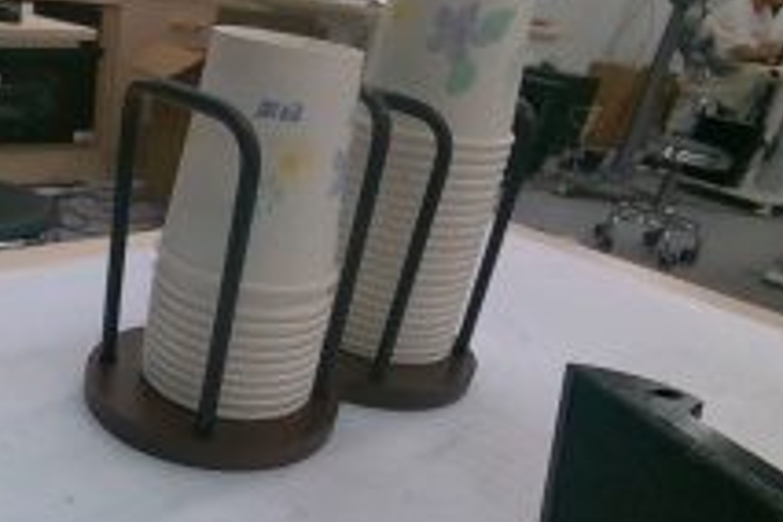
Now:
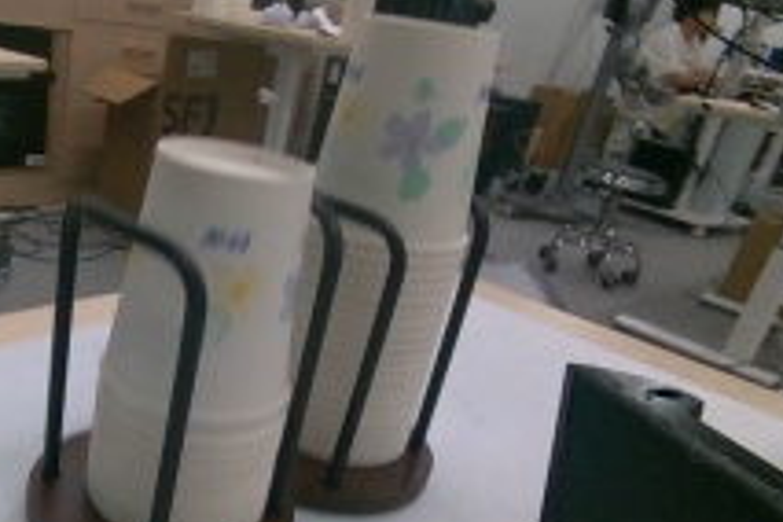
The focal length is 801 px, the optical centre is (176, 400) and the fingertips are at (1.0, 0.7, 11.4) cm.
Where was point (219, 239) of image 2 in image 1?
[272, 110]
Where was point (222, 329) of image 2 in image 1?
[274, 199]
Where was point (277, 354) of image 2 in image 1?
[326, 230]
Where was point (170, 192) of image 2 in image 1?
[227, 66]
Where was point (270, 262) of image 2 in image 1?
[320, 135]
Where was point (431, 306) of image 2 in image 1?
[477, 203]
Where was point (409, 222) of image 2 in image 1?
[457, 115]
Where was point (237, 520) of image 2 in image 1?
[285, 394]
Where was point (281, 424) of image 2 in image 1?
[329, 304]
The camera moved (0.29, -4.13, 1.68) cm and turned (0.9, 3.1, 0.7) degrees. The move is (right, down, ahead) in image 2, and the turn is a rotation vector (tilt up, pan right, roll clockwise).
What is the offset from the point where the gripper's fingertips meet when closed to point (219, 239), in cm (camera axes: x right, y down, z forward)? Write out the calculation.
In image 1: (272, 110)
Lens distortion: small
Corrected for the turn = (272, 110) rotated by (-0.9, -3.1, -0.7) degrees = (224, 125)
Parallax in y = 125 - 239 = -114 px
Pixels from centre = 125 - 400 = -275 px
Depth = (focal length × move down - pixels from centre × move ahead) / parallax = (801 × (-4.13) - (-275) × 1.68) / (-114) = (-3308.13 - (-462)) / (-114) = -2846.13 / (-114) = 25.0 cm
Right of the camera = (x - centre x) × depth / focal length = (219 - 176) × 25.0 / 801 = 1.3 cm
Down from the camera = (y - centre y) × depth / focal length = (239 - 400) × 25.0 / 801 = -5.0 cm
Offset = (right, down, depth) - fingertips = (1.3, -5.0, 25.0) - (1.0, 0.7, 11.4) = (0.3, -5.7, 13.6) cm
Between the fingers? no
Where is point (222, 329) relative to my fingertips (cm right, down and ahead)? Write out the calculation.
In image 1: (274, 199)
Lens distortion: small
Corrected for the turn = (274, 199) rotated by (-0.9, -3.1, -0.7) degrees = (228, 212)
Parallax in y = 212 - 329 = -117 px
Pixels from centre = 212 - 400 = -188 px
Depth = (focal length × move down - pixels from centre × move ahead) / parallax = (801 × (-4.13) - (-188) × 1.68) / (-117) = (-3308.13 - (-315.84)) / (-117) = -2992.29 / (-117) = 25.6 cm
Right of the camera = (x - centre x) × depth / focal length = (222 - 176) × 25.6 / 801 = 1.5 cm
Down from the camera = (y - centre y) × depth / focal length = (329 - 400) × 25.6 / 801 = -2.3 cm
Offset = (right, down, depth) - fingertips = (1.5, -2.3, 25.6) - (1.0, 0.7, 11.4) = (0.5, -3.0, 14.2) cm
Between the fingers? no
